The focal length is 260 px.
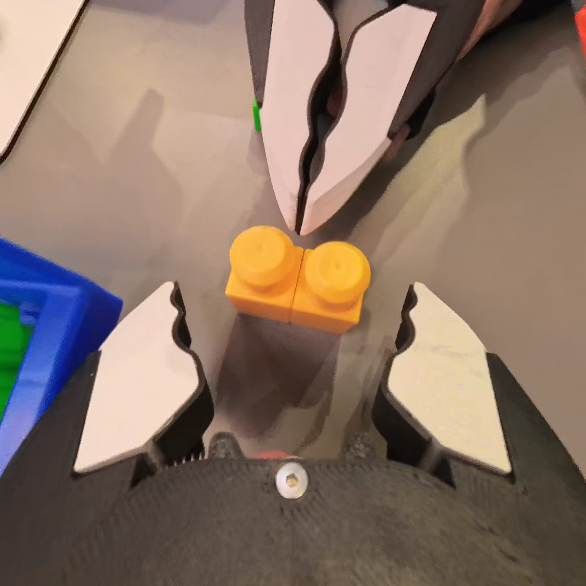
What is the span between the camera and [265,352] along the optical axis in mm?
149

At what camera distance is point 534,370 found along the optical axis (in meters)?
0.151

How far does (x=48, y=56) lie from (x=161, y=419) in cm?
29.7

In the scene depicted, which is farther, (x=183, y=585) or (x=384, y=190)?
(x=384, y=190)

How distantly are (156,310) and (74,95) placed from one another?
214 mm

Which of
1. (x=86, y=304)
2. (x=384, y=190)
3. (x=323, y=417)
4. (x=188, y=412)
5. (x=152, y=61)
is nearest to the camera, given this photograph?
(x=188, y=412)

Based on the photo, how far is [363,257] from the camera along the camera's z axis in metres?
0.106

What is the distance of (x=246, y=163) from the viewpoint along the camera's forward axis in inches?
7.37

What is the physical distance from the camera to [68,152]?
0.605 ft

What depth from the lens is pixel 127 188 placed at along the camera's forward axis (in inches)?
7.00

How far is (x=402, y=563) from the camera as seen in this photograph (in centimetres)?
3.9

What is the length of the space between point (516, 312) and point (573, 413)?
0.200 ft

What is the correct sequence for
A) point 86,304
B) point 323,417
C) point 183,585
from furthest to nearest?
point 323,417 > point 86,304 > point 183,585

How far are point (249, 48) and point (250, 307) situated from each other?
11.3 centimetres

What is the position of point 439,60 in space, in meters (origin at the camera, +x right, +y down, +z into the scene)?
(0.055, -0.086, 0.100)

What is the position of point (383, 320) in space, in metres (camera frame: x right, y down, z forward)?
(0.055, 0.017, 0.157)

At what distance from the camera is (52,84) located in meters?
0.202

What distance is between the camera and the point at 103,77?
0.206 metres

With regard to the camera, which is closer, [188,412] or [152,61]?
[188,412]

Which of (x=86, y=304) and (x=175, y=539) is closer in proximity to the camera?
(x=175, y=539)

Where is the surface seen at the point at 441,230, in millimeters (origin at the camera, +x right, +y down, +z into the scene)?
(100, -41, 177)

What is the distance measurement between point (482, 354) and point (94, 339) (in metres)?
0.147
